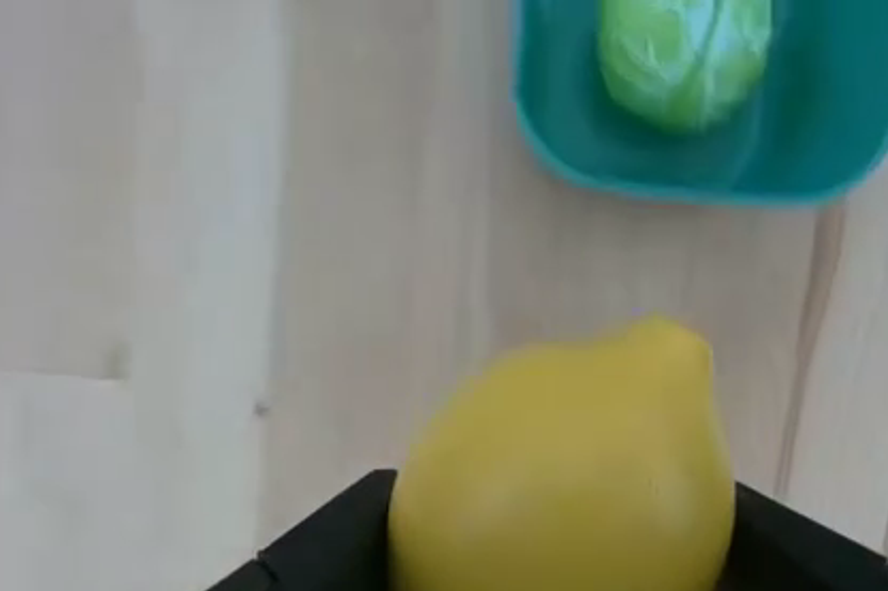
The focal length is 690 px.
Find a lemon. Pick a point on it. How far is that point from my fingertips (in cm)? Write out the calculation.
Where the fingertips would meet: at (561, 512), depth ≈ 11.0 cm
Lemon: at (564, 491), depth ≈ 7.7 cm
Ahead = object depth - fingertip depth = 7.7 - 11.0 = -3.3 cm
Right of the fingertips ≈ -0.3 cm
Down from the fingertips ≈ -0.8 cm
Distance = √(ahead² + right² + down²) = √((-3.3)² + (-0.3)² + (-0.8)²) = 3.4 cm
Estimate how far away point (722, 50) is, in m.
0.19
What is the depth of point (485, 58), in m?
0.23
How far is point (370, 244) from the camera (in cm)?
23.5
